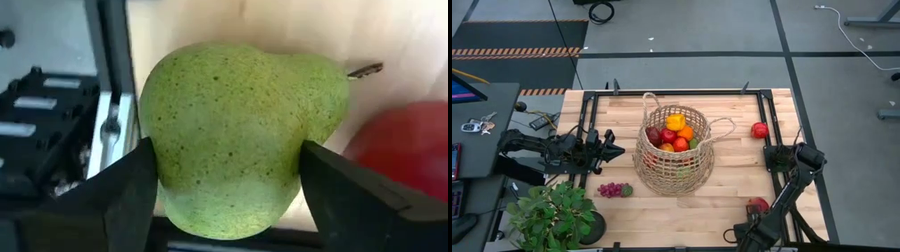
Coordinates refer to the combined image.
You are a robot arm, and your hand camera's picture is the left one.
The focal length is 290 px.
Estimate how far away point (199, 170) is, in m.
0.09
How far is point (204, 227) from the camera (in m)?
0.10
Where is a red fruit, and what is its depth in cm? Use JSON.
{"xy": [430, 153], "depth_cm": 10.9}
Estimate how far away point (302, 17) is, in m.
0.12
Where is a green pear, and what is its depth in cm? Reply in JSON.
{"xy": [234, 139], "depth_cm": 9.0}
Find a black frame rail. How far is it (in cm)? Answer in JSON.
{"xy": [109, 117], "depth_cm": 15.6}
